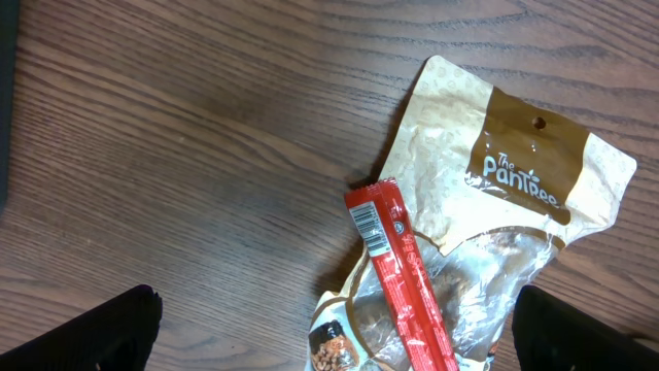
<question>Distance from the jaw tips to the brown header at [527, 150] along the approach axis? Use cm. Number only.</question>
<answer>11.2</answer>
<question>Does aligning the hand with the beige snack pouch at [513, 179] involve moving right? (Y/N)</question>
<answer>Y</answer>
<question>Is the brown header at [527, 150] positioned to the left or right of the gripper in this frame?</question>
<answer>right</answer>
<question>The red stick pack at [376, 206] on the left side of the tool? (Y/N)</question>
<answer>N</answer>
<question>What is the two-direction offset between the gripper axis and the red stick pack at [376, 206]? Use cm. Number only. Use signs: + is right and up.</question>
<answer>2.8, -2.7</answer>
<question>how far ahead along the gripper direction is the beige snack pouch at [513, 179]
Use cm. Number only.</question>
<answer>10.3</answer>
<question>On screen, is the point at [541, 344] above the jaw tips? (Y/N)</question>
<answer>N</answer>
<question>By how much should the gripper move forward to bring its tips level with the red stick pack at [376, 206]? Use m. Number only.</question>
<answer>0.105</answer>
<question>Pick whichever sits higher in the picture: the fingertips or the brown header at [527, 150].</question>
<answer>the brown header at [527, 150]</answer>
